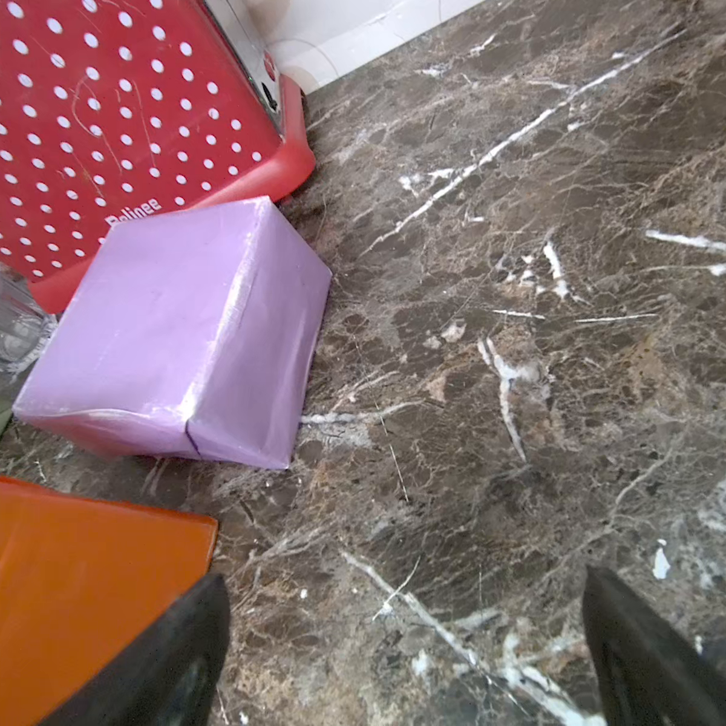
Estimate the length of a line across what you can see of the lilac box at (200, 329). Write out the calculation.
Actual size ≈ 14.6 cm
Edges: (72, 301), (311, 354)
Size in pixels = √((311 − 72)² + (354 − 301)²) = 245 px
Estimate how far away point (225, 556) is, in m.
0.237
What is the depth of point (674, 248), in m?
0.229
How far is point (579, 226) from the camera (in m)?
0.254
